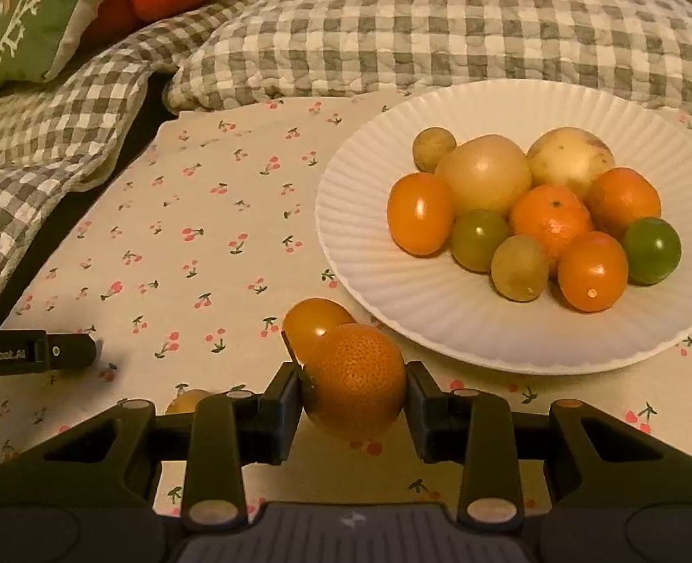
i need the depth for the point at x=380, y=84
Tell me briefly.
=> Estimated at 36.3 cm.
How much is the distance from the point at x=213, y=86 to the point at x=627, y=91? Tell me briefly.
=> approx 35.4 cm
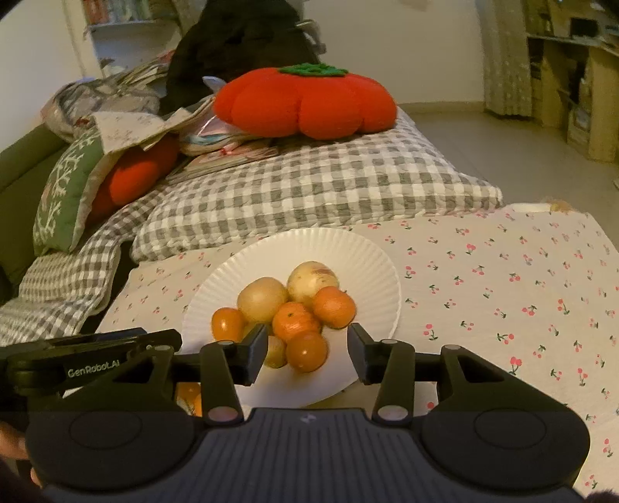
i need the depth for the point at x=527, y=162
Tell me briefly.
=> Estimated at 109.3 cm.
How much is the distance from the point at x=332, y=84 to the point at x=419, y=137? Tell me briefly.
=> approx 17.9 cm
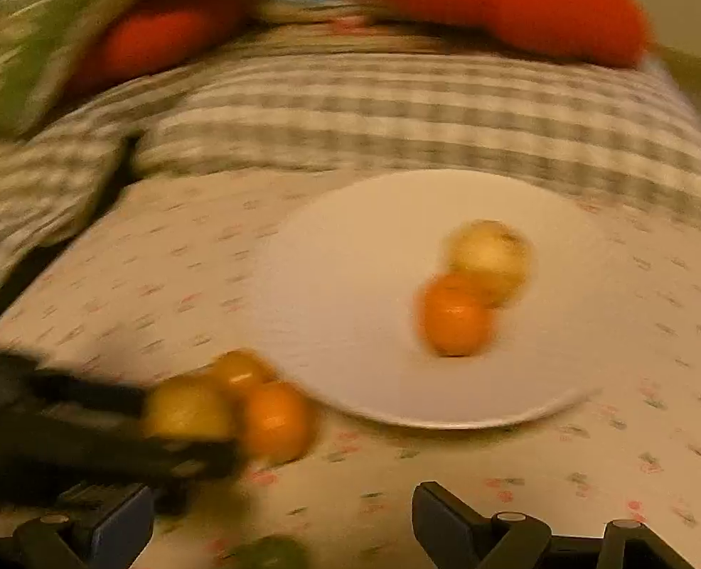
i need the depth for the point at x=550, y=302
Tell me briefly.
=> Estimated at 28.2 cm.
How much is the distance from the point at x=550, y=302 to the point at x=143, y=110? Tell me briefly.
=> approx 46.9 cm
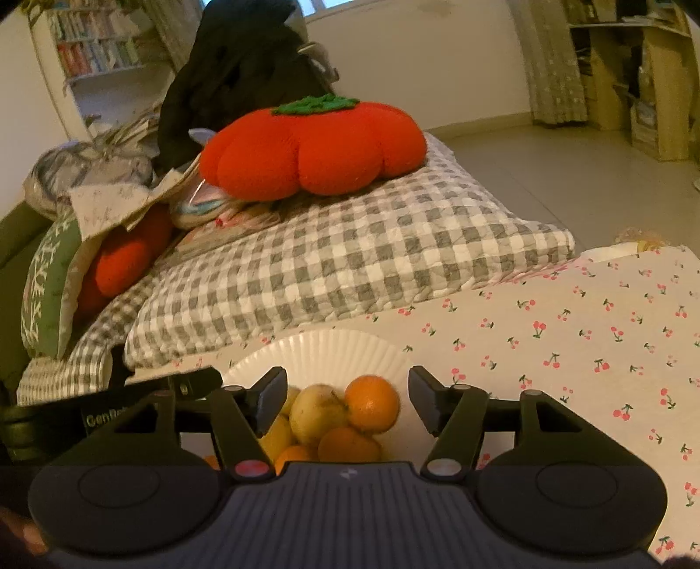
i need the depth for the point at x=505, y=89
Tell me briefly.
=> Estimated at 161.3 cm.
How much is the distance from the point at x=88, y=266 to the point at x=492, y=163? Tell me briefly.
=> approx 169.3 cm
